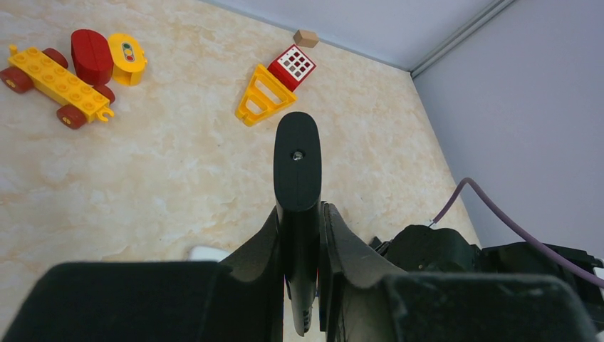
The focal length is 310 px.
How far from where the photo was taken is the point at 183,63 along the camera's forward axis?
1.614 feet

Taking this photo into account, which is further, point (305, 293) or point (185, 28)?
point (185, 28)

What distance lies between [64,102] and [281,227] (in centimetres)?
38.7

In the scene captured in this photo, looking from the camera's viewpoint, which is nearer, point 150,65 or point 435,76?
point 150,65

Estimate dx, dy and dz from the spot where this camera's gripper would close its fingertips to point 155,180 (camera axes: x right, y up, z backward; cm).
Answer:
(-19.4, 0.7, -24.3)

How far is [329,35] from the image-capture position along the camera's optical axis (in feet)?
2.517

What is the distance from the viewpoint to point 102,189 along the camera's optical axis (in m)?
0.355

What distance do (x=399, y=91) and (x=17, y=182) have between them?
817mm

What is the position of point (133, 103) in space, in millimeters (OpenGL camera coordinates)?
(-238, 92, -418)

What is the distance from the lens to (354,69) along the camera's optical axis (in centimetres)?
77.6

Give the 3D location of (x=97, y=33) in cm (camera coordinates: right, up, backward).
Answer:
(-27.3, 17.9, -39.6)

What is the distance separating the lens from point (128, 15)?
471mm

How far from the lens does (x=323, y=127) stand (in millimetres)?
618

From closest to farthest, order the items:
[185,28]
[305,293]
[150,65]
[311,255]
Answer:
[311,255] < [305,293] < [150,65] < [185,28]

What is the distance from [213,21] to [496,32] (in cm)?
72.0

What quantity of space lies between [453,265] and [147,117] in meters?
0.411

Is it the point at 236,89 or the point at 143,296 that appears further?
the point at 236,89

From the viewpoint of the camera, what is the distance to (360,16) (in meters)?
0.733

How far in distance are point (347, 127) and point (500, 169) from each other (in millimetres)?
443

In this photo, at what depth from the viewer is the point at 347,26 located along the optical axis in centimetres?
75.3

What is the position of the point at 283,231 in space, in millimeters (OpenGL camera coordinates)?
(-8, -19, -99)

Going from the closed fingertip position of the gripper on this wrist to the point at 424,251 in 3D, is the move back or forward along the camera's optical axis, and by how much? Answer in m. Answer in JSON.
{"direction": "forward", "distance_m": 0.136}

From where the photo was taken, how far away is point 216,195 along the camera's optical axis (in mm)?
430

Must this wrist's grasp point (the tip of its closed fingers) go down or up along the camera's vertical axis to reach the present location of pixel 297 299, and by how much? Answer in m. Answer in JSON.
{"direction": "down", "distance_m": 0.037}

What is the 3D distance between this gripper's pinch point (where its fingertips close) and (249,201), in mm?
320

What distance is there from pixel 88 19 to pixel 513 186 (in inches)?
36.61

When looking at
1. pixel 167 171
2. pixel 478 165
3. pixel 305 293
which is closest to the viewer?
pixel 305 293
